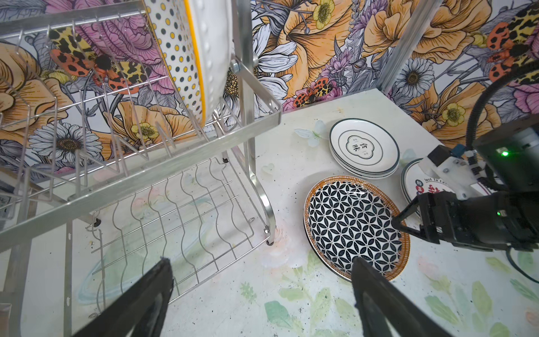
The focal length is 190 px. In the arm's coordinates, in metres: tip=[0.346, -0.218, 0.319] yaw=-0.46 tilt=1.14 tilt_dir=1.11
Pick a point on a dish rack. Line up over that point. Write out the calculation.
Dish rack: at (163, 177)
Going straight down, the gripper lands at: (258, 310)
Error right in the picture ≈ -0.053 m
Error up in the picture ≈ 0.040 m
Picture right, in the arm's axes = (cos(yaw), sin(yaw)) = (cos(-0.46), sin(-0.46)) = (0.896, -0.444)
Picture up, in the arm's axes = (-sin(yaw), cos(yaw)) = (0.444, 0.896)
Move = error right * picture right + error up * picture up = -0.053 * (0.896, -0.444) + 0.040 * (0.444, 0.896) = (-0.030, 0.059) m
Goal = tip + move = (0.346, -0.218) + (-0.030, 0.059) = (0.316, -0.159) m
Length of the move = sqrt((-0.030)^2 + 0.059^2) = 0.066 m
Lined up before moving (within 0.02 m)? 0.066 >= 0.02, so no
